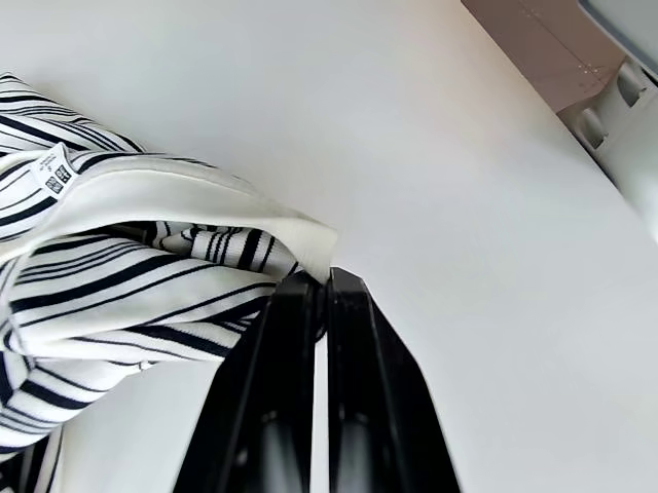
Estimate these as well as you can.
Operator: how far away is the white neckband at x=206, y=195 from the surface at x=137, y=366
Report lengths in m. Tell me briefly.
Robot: 0.061 meters or so.
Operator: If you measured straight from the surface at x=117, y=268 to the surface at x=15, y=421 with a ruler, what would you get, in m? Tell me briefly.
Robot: 0.059 meters or so.
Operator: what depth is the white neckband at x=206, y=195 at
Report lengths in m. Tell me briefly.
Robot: 0.105 meters, roughly.
